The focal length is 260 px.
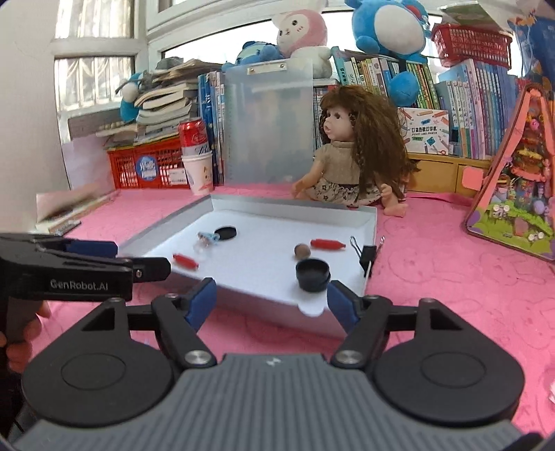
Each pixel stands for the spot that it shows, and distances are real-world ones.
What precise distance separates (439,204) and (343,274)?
1.047 ft

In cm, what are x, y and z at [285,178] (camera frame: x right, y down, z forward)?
(2.6, -9.8, 58.2)

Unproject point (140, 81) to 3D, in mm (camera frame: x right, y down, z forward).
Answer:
(-437, -456, 669)

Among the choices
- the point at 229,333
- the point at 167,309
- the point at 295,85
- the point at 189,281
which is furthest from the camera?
the point at 295,85

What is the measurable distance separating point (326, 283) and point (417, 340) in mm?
193

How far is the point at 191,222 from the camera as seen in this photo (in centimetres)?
43.1

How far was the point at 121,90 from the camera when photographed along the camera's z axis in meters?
0.622

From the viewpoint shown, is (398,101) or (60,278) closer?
(60,278)

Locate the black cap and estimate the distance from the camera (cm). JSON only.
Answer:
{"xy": [312, 274], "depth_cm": 25.0}

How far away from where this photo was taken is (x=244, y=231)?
15.48 inches

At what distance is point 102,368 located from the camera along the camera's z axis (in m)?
0.044

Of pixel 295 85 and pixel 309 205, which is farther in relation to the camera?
pixel 295 85

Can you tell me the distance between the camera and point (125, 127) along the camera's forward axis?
61.8 cm

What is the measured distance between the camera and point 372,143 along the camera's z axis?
15.19 inches

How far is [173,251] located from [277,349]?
0.222 m

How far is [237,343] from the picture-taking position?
199 mm

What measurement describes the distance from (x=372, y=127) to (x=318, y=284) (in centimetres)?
27.4

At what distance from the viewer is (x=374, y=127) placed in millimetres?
372
